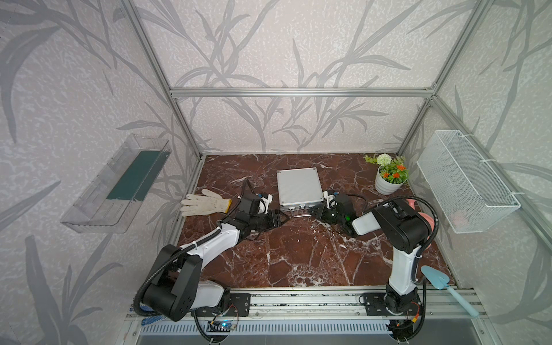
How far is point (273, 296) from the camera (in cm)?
78.4
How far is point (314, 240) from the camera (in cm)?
90.7
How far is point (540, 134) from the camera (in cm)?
58.1
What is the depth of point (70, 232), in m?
0.551
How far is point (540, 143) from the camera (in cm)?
58.3
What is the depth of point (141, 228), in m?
0.820
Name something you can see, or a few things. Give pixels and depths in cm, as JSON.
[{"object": "potted artificial flower plant", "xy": [392, 173], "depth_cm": 93.8}, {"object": "white wire mesh basket", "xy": [478, 204], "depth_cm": 61.9}]
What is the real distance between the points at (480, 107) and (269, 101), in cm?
83.2
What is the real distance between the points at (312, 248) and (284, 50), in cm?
81.8
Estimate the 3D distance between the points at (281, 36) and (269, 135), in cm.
49.3
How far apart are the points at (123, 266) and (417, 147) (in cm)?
139.9
